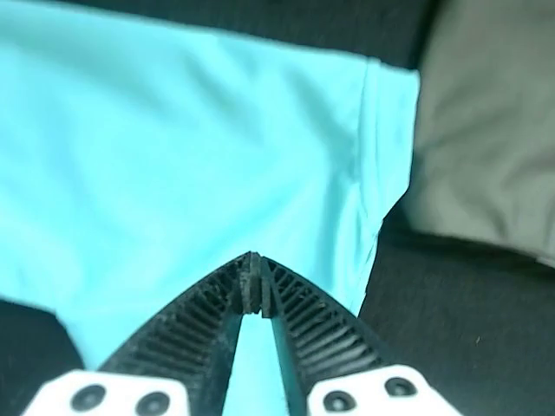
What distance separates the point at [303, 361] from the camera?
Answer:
8.6 cm
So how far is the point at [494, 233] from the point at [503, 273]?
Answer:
4.4 cm
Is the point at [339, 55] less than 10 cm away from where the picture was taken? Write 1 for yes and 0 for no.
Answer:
0
